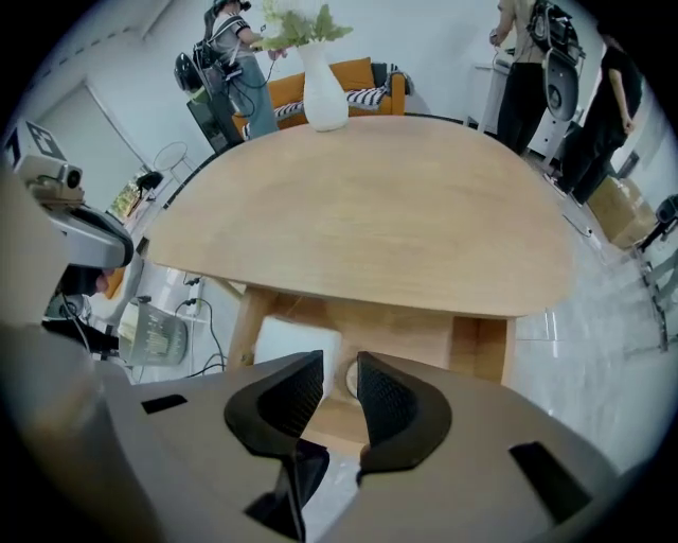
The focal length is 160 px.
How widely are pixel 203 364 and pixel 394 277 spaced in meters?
0.971

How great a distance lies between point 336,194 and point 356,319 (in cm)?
17.0

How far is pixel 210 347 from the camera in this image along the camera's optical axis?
2.038 feet

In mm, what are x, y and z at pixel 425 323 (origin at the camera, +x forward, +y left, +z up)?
(202, -119, -70)

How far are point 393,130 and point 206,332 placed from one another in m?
1.077

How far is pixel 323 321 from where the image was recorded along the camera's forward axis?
23.0 cm

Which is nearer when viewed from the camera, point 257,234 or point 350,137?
point 257,234

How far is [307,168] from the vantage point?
23.0cm

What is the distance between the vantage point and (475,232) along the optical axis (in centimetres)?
13.1

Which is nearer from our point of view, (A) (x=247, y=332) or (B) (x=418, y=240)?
(B) (x=418, y=240)

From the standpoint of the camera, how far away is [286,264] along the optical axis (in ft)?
0.503

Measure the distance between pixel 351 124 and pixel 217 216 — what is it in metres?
0.359

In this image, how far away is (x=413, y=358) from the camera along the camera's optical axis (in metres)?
0.189

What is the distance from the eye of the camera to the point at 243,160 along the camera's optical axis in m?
0.329

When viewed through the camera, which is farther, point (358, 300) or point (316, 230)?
point (316, 230)

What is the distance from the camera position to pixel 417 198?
0.526 feet

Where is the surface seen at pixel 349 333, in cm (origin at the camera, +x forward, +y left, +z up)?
(21.8, -1.3, -8.5)

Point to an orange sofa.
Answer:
(370,82)
